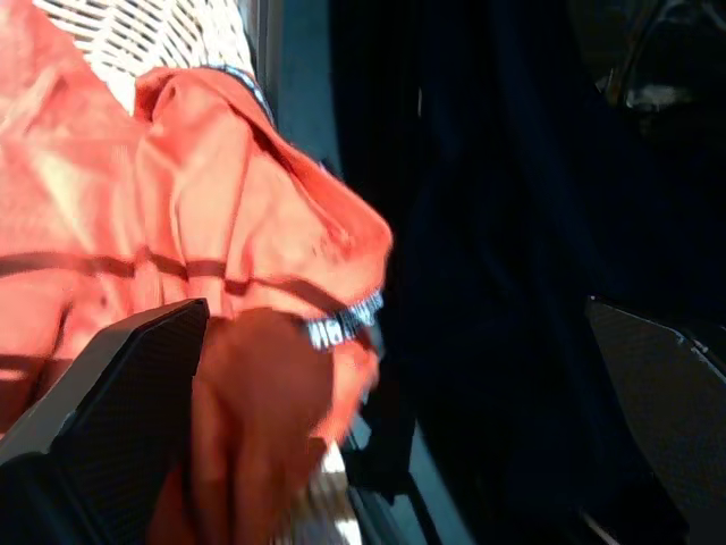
The spot at pixel (621,374) sits 9.2 cm from the camera.
The depth of the spot at pixel (676,420) is 7.8 cm.
The camera sees the spot at pixel (656,416) at a depth of 8.2 cm.
